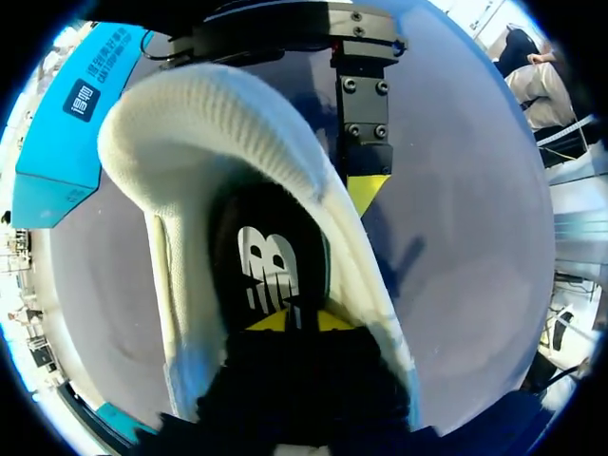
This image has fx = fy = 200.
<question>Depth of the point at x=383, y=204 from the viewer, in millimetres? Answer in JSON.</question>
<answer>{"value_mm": 133}</answer>
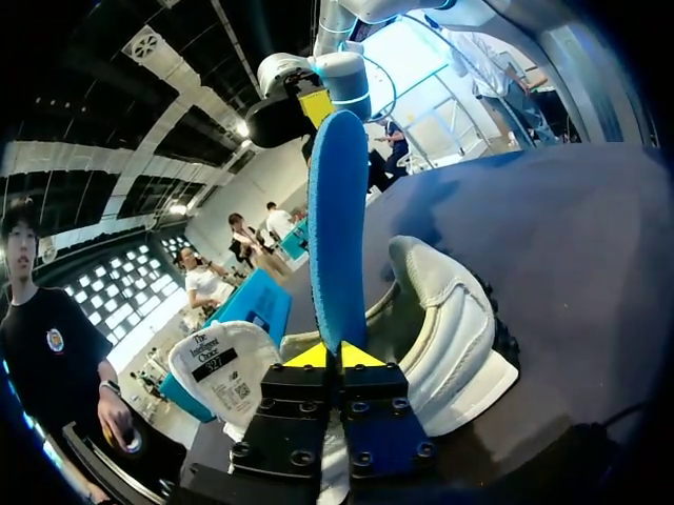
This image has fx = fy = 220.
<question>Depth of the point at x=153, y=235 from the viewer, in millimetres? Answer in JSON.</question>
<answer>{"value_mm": 6572}</answer>
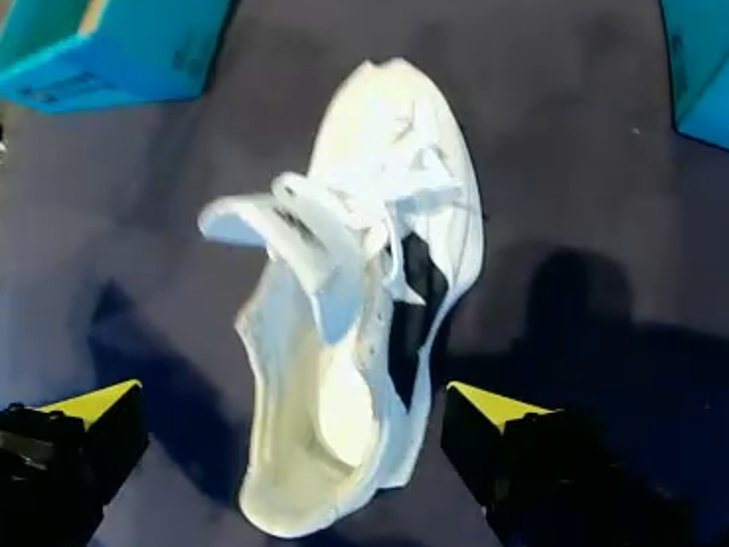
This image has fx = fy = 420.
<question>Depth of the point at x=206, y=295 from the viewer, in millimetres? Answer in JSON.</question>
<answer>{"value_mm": 344}</answer>
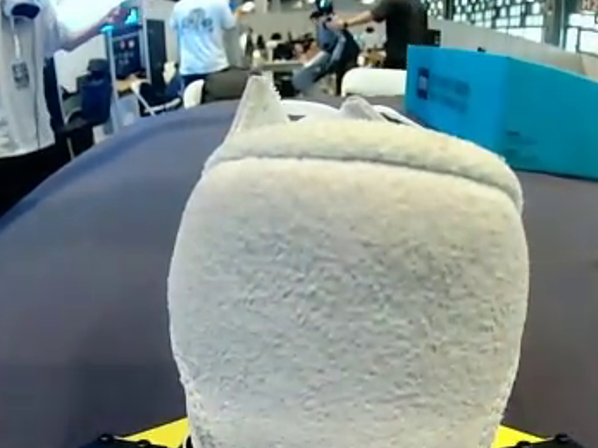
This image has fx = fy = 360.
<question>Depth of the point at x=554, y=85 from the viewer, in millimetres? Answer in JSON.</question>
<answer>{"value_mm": 326}</answer>
